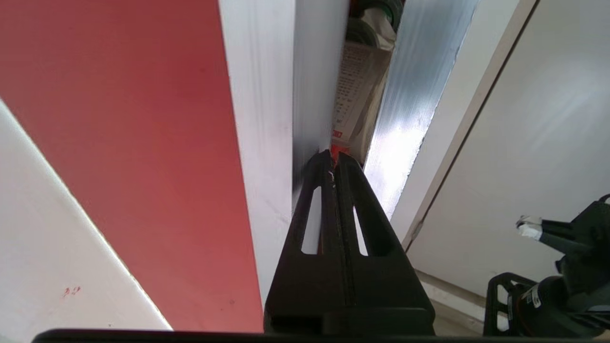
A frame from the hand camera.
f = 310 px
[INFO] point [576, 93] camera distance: 27 inches
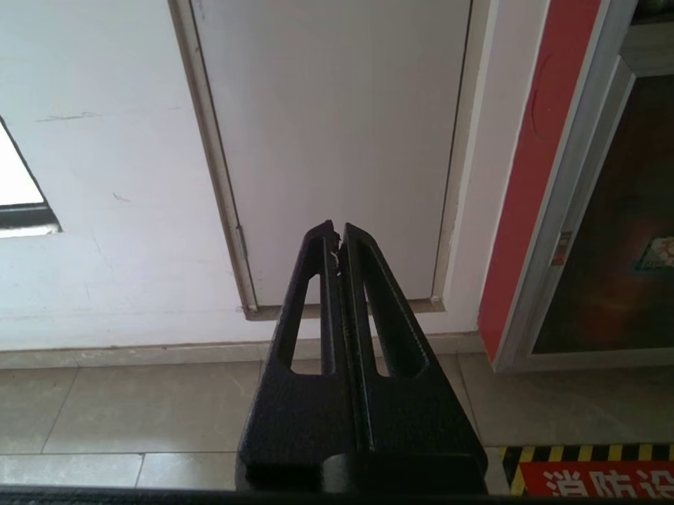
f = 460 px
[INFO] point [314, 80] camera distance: 35 inches
